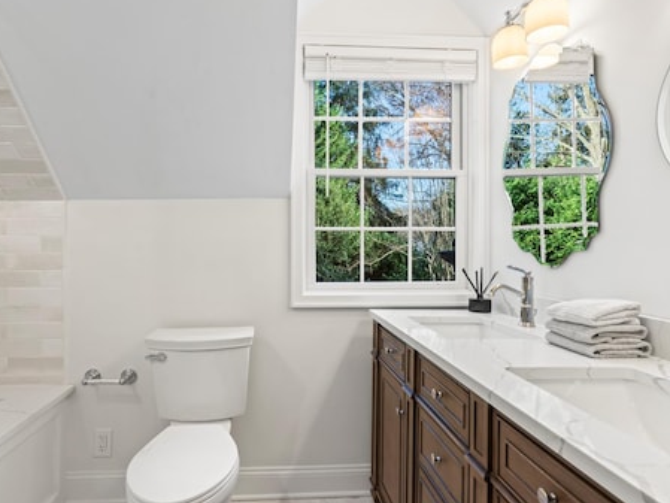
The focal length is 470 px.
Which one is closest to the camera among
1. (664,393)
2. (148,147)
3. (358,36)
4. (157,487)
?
(664,393)

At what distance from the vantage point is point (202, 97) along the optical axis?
1.77m

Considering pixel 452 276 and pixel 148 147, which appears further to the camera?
pixel 452 276

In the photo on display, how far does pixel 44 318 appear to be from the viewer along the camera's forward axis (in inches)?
81.9

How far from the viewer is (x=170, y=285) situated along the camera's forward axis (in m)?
2.16

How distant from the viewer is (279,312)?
7.32ft

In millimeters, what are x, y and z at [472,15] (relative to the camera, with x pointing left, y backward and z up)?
(-644, -2293, 1118)

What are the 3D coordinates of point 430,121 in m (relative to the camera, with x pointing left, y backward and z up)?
(-0.48, -2.45, 0.66)

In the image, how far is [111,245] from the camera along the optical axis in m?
2.12

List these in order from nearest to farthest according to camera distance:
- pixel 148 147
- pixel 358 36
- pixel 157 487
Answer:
pixel 157 487, pixel 148 147, pixel 358 36

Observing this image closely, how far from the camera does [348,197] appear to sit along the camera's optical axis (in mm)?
2411

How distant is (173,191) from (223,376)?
0.86 metres

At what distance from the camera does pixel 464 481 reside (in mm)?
1158

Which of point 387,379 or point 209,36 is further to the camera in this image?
point 387,379

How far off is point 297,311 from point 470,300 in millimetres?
794

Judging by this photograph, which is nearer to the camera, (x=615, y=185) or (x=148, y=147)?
(x=615, y=185)

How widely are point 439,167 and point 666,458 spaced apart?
76.2 inches

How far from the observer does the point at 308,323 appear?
2253mm

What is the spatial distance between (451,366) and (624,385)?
1.31 feet

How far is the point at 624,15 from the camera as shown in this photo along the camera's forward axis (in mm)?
1480

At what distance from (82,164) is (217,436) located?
126 centimetres

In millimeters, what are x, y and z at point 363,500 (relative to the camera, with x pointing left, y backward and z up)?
(-125, -2213, -1158)

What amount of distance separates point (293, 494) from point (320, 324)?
812 mm
